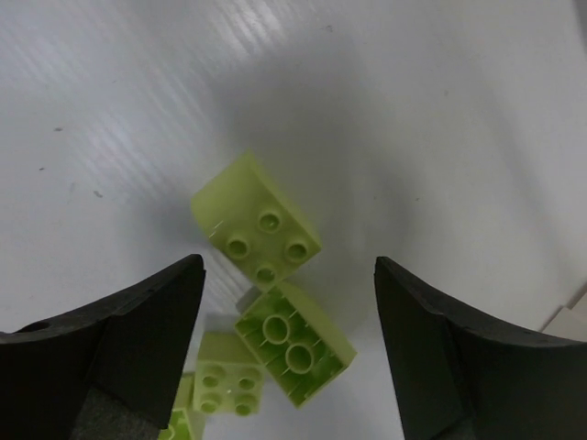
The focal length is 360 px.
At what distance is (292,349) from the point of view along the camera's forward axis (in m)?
0.157

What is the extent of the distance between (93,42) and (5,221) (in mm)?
83

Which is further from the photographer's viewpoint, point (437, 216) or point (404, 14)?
point (437, 216)

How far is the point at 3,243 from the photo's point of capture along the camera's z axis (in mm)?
151

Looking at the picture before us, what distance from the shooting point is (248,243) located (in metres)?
0.133

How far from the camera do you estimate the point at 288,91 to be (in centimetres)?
13.7

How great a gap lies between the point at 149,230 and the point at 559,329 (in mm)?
214

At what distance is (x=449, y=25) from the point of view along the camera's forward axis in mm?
132

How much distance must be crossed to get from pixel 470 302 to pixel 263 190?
4.80 inches

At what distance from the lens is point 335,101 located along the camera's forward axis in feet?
0.457

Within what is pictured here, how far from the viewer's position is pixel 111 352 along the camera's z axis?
0.258 ft

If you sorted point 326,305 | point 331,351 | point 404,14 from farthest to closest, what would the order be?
point 326,305 → point 331,351 → point 404,14

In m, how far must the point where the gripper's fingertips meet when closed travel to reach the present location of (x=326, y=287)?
0.031

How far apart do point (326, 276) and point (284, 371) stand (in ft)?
0.150

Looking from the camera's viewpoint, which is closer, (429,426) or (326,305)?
(429,426)

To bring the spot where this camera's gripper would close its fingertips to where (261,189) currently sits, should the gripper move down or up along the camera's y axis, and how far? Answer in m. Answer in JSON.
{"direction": "up", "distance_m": 0.029}

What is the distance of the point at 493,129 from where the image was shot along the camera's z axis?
148mm

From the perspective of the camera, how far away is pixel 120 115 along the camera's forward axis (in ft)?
0.445

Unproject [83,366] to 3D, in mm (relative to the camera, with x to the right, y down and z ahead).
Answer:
(-42, 29, 69)

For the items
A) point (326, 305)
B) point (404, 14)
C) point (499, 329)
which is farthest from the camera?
point (326, 305)

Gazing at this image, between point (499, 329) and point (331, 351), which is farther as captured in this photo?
point (331, 351)

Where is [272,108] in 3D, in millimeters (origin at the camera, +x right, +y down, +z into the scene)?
(-11, -42, 139)

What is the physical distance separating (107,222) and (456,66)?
154 millimetres

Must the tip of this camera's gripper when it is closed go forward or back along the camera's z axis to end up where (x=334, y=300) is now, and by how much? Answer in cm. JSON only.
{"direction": "forward", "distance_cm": 2.4}

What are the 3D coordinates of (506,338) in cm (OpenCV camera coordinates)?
(3.8, 2.2, 6.5)

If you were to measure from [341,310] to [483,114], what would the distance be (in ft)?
0.352

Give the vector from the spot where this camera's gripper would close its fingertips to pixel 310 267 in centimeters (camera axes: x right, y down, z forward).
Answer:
(1.0, 0.4, 1.6)
